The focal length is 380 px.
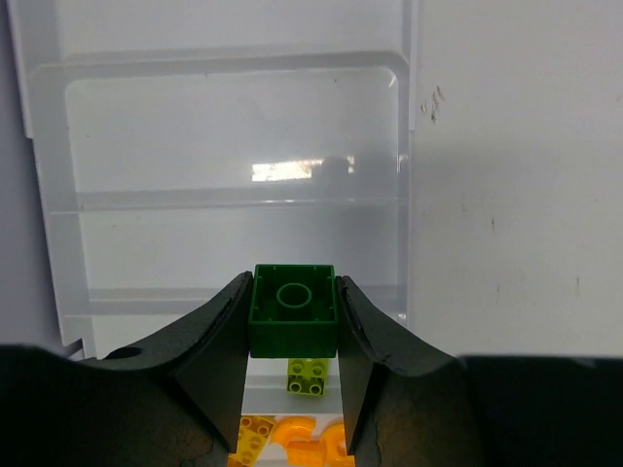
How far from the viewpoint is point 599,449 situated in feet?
0.095

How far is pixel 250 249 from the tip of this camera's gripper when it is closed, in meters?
0.165

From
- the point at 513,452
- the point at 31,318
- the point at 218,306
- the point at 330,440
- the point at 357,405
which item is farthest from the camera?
the point at 330,440

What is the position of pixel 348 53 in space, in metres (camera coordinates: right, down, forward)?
(0.029, -0.136, 0.281)

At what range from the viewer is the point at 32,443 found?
3.6cm

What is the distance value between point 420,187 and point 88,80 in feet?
0.887

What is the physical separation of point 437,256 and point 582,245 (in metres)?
0.115

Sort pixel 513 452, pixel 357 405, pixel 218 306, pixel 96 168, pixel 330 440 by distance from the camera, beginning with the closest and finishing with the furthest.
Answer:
pixel 513 452
pixel 357 405
pixel 218 306
pixel 96 168
pixel 330 440

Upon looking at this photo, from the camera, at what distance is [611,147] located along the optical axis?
28.7 cm

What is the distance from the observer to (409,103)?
28.8 centimetres

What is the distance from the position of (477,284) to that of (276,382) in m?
0.187

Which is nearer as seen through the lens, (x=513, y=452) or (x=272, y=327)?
(x=513, y=452)

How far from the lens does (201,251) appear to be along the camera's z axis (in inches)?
12.24

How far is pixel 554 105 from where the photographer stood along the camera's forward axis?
28.4cm

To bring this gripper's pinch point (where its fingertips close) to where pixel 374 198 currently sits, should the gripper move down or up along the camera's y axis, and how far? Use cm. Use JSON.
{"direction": "up", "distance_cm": 4.6}

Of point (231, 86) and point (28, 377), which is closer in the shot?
point (28, 377)

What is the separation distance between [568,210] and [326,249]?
19.2 centimetres

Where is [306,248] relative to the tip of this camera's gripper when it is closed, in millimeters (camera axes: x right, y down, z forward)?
(3, -7, 158)

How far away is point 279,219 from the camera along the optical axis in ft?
0.997

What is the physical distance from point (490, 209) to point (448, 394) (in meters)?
0.293

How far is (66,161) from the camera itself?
297 millimetres

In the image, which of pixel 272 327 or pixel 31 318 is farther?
pixel 31 318

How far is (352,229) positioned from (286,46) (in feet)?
0.481

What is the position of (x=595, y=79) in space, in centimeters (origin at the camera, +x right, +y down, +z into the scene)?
(21.2, -11.6, 28.0)

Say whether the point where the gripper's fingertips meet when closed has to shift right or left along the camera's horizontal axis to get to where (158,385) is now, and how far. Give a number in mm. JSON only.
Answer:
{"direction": "left", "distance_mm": 16}

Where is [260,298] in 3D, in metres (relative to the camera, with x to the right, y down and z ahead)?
(-0.018, 0.023, 0.140)

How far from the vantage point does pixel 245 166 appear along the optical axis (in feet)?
0.978
